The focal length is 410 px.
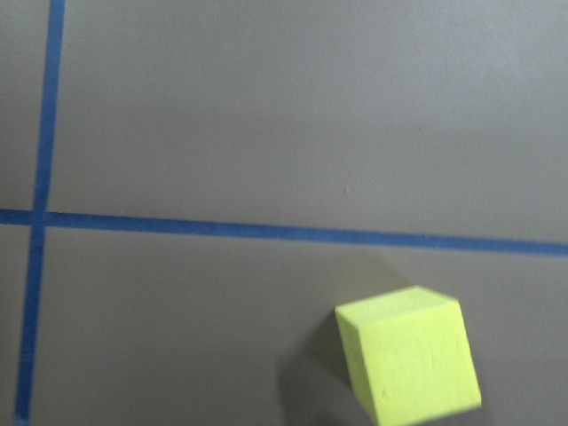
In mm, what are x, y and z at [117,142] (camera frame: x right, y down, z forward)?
(-112, -49, 278)

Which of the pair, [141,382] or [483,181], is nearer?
[141,382]

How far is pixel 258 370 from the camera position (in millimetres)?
282

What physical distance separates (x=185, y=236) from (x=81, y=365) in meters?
0.11

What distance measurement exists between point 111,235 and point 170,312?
6.5 centimetres

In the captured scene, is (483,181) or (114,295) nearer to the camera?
(114,295)

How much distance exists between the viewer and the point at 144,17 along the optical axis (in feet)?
0.93

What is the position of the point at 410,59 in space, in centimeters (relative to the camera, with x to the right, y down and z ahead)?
(9.2, -11.3, 30.0)

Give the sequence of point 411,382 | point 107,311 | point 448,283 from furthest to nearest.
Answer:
1. point 448,283
2. point 107,311
3. point 411,382

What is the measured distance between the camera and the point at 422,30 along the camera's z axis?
0.990 ft

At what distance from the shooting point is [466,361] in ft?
0.77

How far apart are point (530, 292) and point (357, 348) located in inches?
6.04

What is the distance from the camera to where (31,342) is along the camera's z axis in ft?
0.88

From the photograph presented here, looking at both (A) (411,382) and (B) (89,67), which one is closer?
(A) (411,382)

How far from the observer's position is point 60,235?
0.893 feet

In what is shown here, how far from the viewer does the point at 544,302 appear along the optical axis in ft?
1.00

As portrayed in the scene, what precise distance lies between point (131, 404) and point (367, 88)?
270 mm

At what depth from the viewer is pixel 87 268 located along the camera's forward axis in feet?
0.90

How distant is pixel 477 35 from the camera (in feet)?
1.00

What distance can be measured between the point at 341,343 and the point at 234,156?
0.15 metres

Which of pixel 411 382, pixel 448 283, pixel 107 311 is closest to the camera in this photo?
pixel 411 382

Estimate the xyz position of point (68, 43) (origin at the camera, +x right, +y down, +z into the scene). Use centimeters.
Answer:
(-14.5, -11.6, 27.7)

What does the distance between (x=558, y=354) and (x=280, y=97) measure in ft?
0.91
